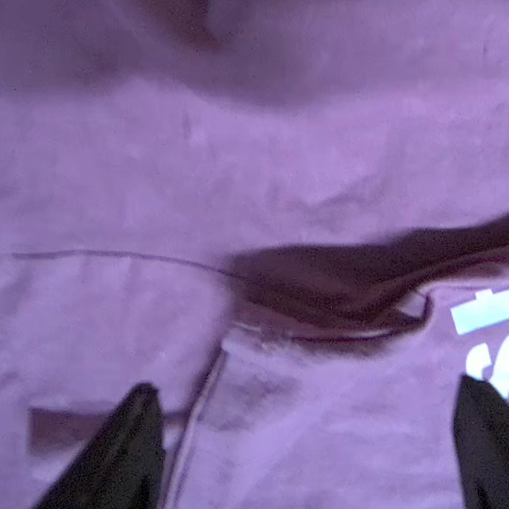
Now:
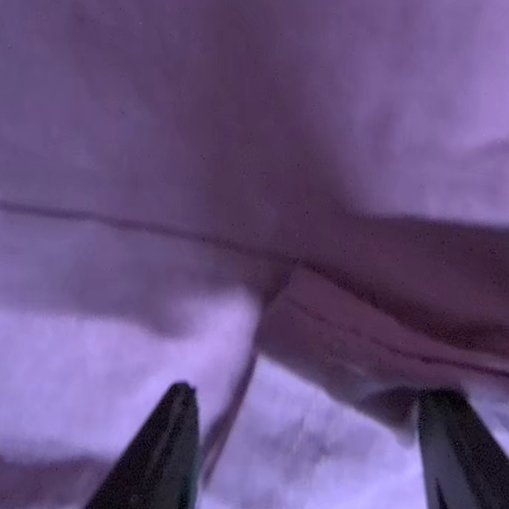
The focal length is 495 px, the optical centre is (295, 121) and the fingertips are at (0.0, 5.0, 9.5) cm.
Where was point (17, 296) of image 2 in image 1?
[88, 305]
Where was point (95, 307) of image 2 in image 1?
[130, 309]
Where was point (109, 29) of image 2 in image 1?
[142, 162]
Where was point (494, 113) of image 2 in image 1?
[325, 184]
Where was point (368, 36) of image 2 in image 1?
[260, 152]
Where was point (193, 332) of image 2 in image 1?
[184, 319]
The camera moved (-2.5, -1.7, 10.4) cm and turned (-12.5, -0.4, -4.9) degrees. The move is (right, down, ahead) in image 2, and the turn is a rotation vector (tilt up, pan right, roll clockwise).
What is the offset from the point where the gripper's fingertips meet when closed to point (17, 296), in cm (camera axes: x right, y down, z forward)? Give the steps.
In image 1: (88, 305)
Lens distortion: small
Without the rotation = (88, 305) rotated by (12.5, 0.4, 4.9) degrees = (93, 173)
Disparity in y = 173 − 296 = -123 px
Pixels from centre = 173 − 121 = 52 px
Depth = (focal length × move down − pixels from centre × move ahead) ÷ disparity = (495 × (-1.7) − 52 × 10.4) ÷ (-123) = (-841.5 − 540.8) ÷ (-123) = -1382.3 ÷ (-123) = 11.2 cm
Right of the camera ≈ -6.3 cm
Down from the camera ≈ 3.7 cm
From the fingertips = (right, down, depth) − fingertips = (-6.3, 3.7, 11.2) − (0.0, 5.0, 9.5) = (-6.3, -1.3, 1.7) cm
Between the fingers? no
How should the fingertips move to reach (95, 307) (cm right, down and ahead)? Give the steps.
In image 1: (130, 309)
Lens distortion: small
Without the rotation = (130, 309) rotated by (12.5, 0.4, 4.9) degrees = (132, 180)
Disparity in y = 180 − 307 = -127 px
Pixels from centre = 180 − 121 = 59 px
Depth = (focal length × move down − pixels from centre × move ahead) ÷ disparity = (495 × (-1.7) − 59 × 10.4) ÷ (-127) = (-841.5 − 613.6) ÷ (-127) = -1455.1 ÷ (-127) = 11.5 cm
Right of the camera ≈ -4.7 cm
Down from the camera ≈ 4.1 cm
From the fingertips = (right, down, depth) − fingertips = (-4.7, 4.1, 11.5) − (0.0, 5.0, 9.5) = (-4.7, -0.9, 2.0) cm
Between the fingers? no
